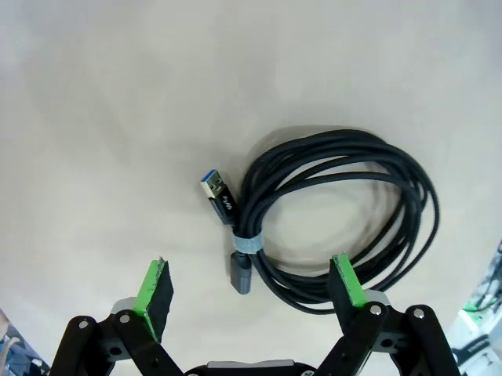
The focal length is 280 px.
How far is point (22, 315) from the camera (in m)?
0.225
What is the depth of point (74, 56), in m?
0.126
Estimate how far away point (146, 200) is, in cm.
17.2
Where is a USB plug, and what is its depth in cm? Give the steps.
Position in the image: (219, 196)
Edges: (211, 202), (230, 192)
Span in pixels = √((230 - 211)² + (202 - 192)²) = 21 px
Real span ≈ 1.3 cm
Depth = focal length · real span / span in pixels = 280 · 1.3 / 21 = 17.3 cm
